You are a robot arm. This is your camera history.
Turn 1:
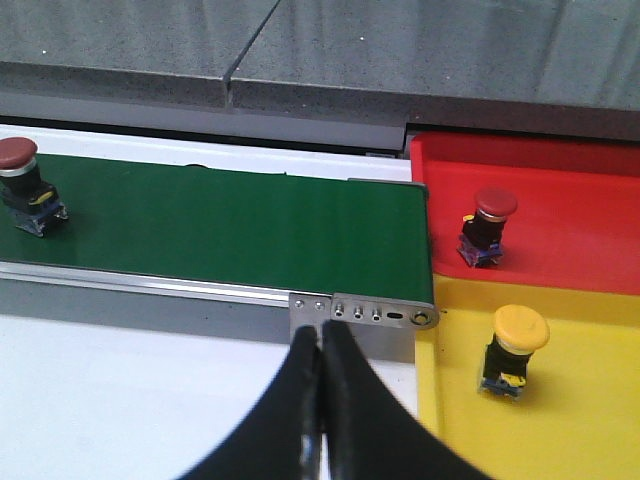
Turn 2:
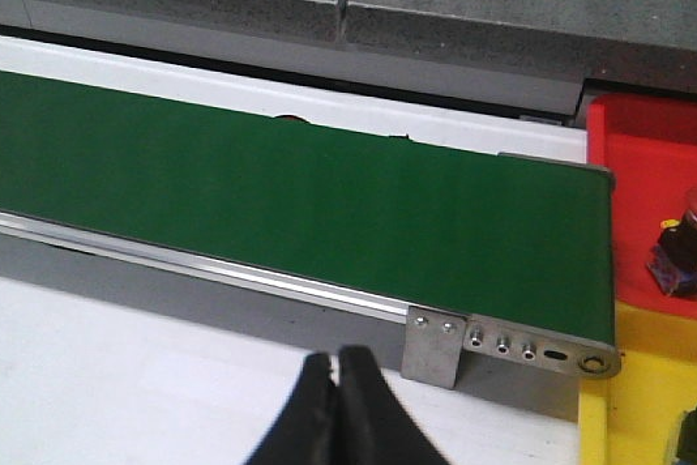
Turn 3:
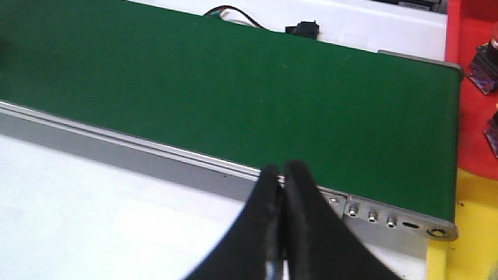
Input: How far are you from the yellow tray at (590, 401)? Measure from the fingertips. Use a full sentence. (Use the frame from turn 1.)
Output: The distance from the fingertips to the yellow tray at (590, 401) is 35.0 centimeters.
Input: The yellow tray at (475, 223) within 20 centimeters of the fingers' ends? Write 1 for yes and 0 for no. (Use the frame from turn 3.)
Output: 0
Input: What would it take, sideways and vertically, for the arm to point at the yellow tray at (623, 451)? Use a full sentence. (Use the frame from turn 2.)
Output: Centering the claw on the yellow tray at (623, 451) means moving it 16.0 centimeters right and 17.7 centimeters down.
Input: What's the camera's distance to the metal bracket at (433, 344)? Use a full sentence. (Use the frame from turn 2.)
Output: The depth at the metal bracket at (433, 344) is 37.1 centimeters.
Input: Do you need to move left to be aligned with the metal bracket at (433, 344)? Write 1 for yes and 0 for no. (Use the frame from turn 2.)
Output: 0
